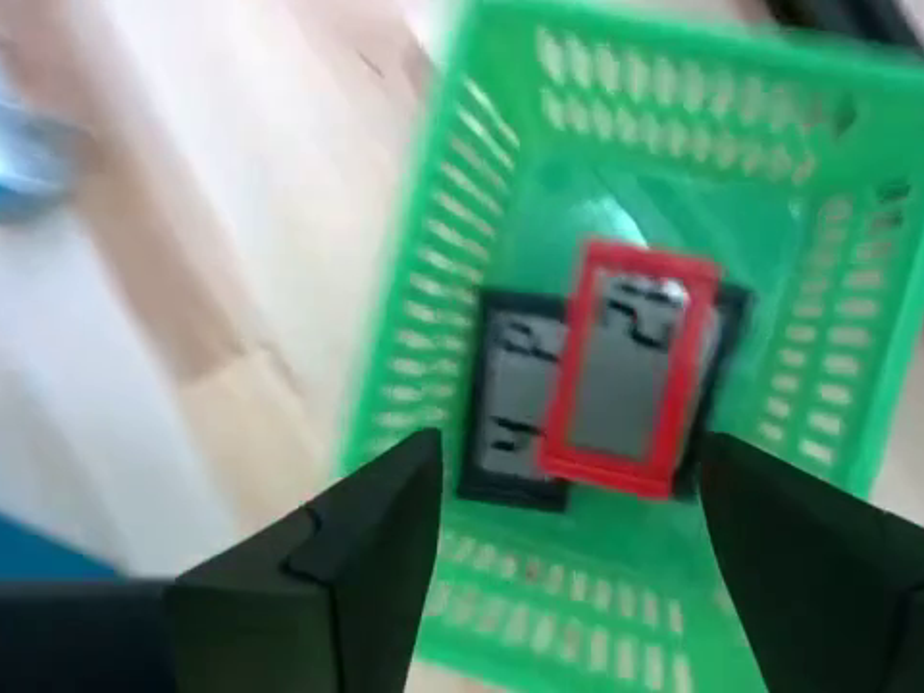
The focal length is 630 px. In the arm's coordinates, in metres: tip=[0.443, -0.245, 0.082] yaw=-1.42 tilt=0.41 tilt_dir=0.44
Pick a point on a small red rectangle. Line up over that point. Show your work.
Small red rectangle: at (640, 478)
Spot straight below the gripper: (579, 427)
Error right in the picture ≈ 0.015 m
Error up in the picture ≈ -0.012 m
Picture right, in the arm's axes = (cos(yaw), sin(yaw)) = (cos(-1.42), sin(-1.42)) = (0.150, -0.989)
Picture up, in the arm's axes = (-sin(yaw), cos(yaw)) = (0.989, 0.150)
Move = error right * picture right + error up * picture up = 0.015 * (0.150, -0.989) + (-0.012) * (0.989, 0.150) = (-0.010, -0.017) m
Target = tip + move = (0.443, -0.245) + (-0.010, -0.017) = (0.433, -0.262) m
Length of the move = sqrt((-0.010)^2 + (-0.017)^2) = 0.01972 m
Lined up before the move (within 0.02 m)? 0.01972 < 0.02, so yes
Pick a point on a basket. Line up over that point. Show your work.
Basket: at (765, 153)
Spot straight below the gripper: (579, 427)
Error right in the picture ≈ 0.049 m
Error up in the picture ≈ 0.074 m
Picture right, in the arm's axes = (cos(yaw), sin(yaw)) = (cos(-1.42), sin(-1.42)) = (0.150, -0.989)
Picture up, in the arm's axes = (-sin(yaw), cos(yaw)) = (0.989, 0.150)
Move = error right * picture right + error up * picture up = 0.049 * (0.150, -0.989) + 0.074 * (0.989, 0.150) = (0.081, -0.037) m
Target = tip + move = (0.443, -0.245) + (0.081, -0.037) = (0.524, -0.282) m
Length of the move = sqrt(0.081^2 + (-0.037)^2) = 0.089 m
Lined up before the move (within 0.02 m)? 0.089 >= 0.02, so no
